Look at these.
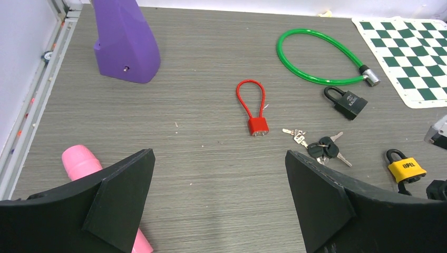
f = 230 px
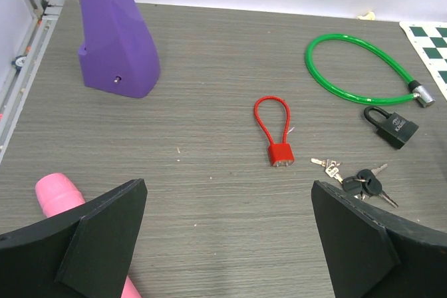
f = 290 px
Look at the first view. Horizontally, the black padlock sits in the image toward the right.
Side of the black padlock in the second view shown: right.
